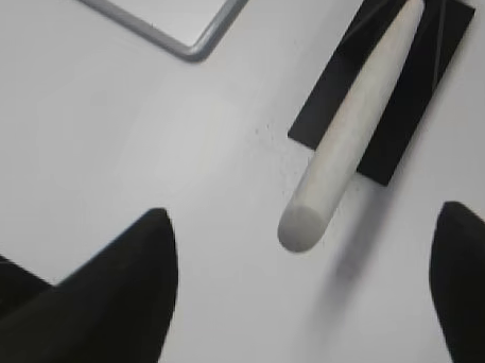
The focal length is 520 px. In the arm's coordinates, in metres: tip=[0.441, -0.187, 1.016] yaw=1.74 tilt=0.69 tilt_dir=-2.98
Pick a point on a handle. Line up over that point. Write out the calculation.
Handle: pixel (309, 210)
Spot straight below the gripper: (299, 267)
Offset right in the image ≈ 0.002 m
Offset up in the image ≈ 0.019 m
Image right, in the arm's axes = (cos(yaw), sin(yaw)) = (cos(1.74), sin(1.74)) = (-0.168, 0.986)
Image up, in the arm's axes = (-sin(yaw), cos(yaw)) = (-0.986, -0.168)
Move = offset right · image right + offset up · image up = 0.002 · (-0.168, 0.986) + 0.019 · (-0.986, -0.168) = (-0.019, -0.001) m
Goal = tip + move = (0.441, -0.187) + (-0.019, -0.001) = (0.422, -0.188) m
Length of the move = √((-0.019)² + (-0.001)²) = 0.019 m
Lined up before moving (within 0.02 m)? 0.019 < 0.02, so yes
